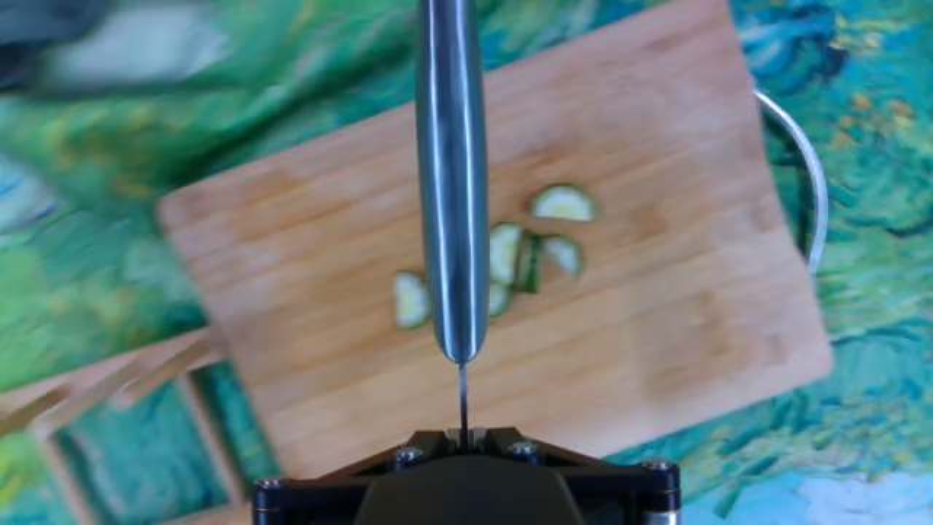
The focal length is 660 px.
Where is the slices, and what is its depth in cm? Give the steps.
Pixel: (502, 263)
Opposite edges: (498, 282), (508, 223)
Apparent size = √((508 - 498)² + (282 - 223)²) = 60 px
Physical size ≈ 3.4 cm
Distance from the camera = focal length × physical size / apparent size = 660 × 3.4 / 60 = 37.4 cm
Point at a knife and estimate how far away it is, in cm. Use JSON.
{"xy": [454, 174], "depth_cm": 15.2}
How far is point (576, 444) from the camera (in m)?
0.41
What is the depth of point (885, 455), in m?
0.43
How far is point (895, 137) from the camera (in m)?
0.39
